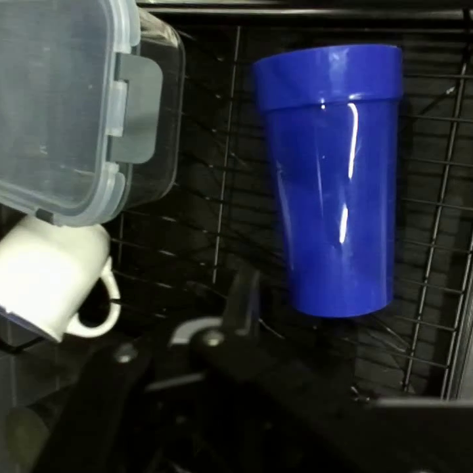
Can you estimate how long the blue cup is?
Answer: 6.0 inches end to end.
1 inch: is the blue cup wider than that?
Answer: yes
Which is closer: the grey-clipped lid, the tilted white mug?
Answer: Looks like the grey-clipped lid.
